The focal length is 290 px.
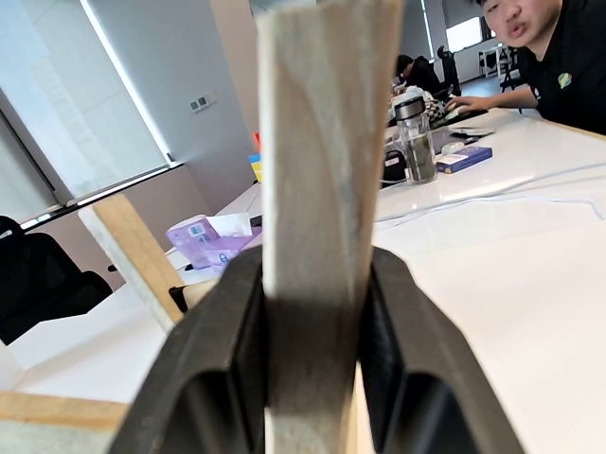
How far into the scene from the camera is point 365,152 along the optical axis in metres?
0.060

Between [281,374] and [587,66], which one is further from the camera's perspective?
[587,66]

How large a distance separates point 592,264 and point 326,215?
35.7cm

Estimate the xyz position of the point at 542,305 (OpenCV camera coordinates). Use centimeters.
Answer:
(21.6, 6.0, 26.5)

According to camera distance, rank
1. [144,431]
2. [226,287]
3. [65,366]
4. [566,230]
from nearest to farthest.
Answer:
1. [144,431]
2. [226,287]
3. [566,230]
4. [65,366]

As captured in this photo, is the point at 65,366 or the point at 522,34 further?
the point at 522,34

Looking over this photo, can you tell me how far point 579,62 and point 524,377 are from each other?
818mm

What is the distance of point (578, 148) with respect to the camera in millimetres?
518

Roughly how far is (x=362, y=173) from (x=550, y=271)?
337mm

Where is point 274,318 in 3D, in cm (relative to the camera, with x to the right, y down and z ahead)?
(-0.8, 1.9, 6.8)

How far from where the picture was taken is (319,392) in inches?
2.95

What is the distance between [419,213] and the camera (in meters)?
0.518

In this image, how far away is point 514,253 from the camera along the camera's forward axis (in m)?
0.341

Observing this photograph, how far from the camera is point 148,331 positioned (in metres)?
0.486

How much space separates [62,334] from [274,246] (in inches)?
30.03

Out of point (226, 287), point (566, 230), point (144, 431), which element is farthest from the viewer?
point (566, 230)

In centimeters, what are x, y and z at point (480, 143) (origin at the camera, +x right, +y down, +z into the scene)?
(44.7, -25.2, 74.9)

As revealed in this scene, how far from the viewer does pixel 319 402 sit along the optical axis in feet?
0.249

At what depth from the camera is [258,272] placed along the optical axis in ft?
0.233

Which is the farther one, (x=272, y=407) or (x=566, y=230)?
(x=566, y=230)

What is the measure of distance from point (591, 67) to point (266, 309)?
0.945 metres

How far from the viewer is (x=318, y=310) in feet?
0.220

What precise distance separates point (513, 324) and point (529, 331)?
0.013m
